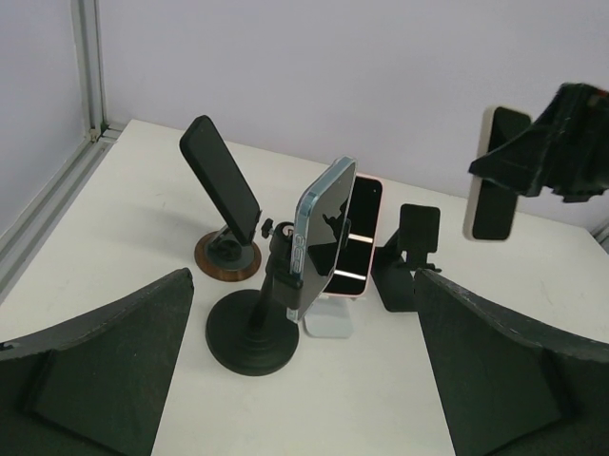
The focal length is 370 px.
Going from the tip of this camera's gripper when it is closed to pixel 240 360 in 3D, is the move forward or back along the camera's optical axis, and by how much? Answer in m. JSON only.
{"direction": "forward", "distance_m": 0.262}

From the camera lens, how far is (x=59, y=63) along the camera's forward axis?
56.4 cm

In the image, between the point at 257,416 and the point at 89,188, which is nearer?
the point at 257,416

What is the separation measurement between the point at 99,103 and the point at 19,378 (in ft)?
2.480

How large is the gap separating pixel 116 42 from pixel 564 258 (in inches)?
38.26

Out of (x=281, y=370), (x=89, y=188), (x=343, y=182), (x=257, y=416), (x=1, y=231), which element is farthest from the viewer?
(x=89, y=188)

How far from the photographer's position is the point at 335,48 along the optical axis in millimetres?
643

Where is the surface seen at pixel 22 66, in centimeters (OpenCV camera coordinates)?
(-36.7, -21.6, 47.7)

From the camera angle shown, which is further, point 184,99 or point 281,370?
point 184,99

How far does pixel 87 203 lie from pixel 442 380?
556mm

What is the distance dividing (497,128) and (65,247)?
0.531 m

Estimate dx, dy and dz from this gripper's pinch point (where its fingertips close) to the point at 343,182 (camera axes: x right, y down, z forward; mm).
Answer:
(29, -55, 127)

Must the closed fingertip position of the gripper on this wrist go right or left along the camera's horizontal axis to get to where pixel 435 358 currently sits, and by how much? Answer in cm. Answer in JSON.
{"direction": "right", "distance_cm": 4.5}

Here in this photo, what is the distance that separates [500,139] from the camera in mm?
399

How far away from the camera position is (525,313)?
2.055 feet

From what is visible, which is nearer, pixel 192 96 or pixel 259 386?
pixel 259 386

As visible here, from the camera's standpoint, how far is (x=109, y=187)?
570 mm

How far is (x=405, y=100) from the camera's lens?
0.706 metres

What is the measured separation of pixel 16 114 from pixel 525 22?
78.5 cm

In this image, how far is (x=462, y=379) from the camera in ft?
0.337

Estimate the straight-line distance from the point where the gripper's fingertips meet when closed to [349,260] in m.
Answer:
0.309

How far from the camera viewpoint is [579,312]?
0.671 meters

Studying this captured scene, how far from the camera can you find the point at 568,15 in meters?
0.613

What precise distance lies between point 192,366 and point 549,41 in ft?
2.497

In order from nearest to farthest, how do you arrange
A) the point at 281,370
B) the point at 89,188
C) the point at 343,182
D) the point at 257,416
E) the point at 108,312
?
the point at 108,312, the point at 343,182, the point at 257,416, the point at 281,370, the point at 89,188

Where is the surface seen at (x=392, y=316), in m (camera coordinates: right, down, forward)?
(0.124, 0.119, 0.537)

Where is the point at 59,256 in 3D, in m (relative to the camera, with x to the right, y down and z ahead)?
(-0.306, 0.028, 0.457)
